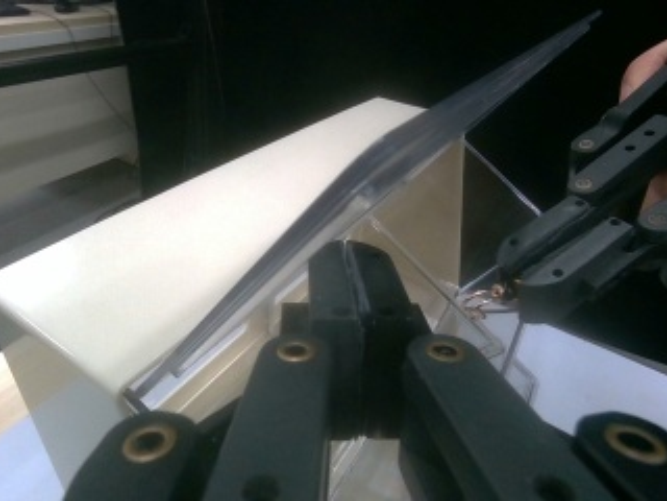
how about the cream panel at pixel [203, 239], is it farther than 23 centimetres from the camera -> No
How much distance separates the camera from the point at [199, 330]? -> 10 centimetres
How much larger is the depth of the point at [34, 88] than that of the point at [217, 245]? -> 118 centimetres
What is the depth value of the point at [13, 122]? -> 130 centimetres
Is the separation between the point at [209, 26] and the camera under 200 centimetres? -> Yes
